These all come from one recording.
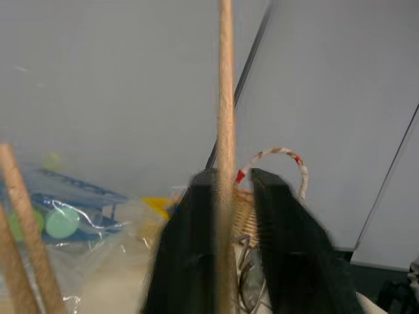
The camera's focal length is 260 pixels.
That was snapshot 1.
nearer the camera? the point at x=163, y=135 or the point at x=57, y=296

the point at x=57, y=296

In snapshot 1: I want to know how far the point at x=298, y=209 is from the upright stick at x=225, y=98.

48 millimetres

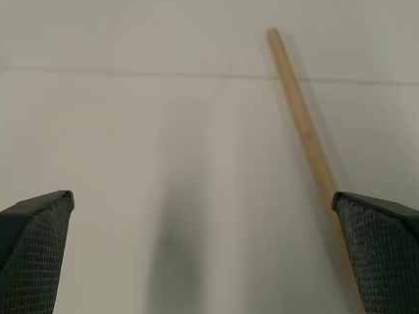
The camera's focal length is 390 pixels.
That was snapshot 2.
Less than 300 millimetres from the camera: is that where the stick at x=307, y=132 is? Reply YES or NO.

YES

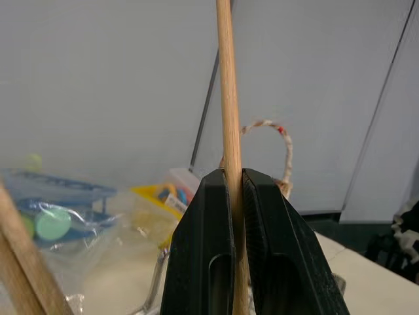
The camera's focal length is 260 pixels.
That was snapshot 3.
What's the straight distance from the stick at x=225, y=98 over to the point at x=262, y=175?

32 millimetres

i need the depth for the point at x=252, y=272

68 millimetres

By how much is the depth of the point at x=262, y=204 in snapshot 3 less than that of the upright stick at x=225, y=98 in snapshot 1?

27 millimetres

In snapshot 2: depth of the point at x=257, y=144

188 millimetres

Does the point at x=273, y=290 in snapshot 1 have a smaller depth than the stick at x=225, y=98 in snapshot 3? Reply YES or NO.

YES

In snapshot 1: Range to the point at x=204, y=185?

82 millimetres

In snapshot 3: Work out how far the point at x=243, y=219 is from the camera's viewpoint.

86 millimetres

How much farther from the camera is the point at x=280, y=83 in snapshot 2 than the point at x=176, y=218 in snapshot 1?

145 millimetres

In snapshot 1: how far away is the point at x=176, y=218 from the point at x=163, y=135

746 millimetres

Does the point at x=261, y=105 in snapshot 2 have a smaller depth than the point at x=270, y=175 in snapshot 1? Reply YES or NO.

NO

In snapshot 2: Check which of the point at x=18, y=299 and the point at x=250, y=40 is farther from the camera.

the point at x=250, y=40

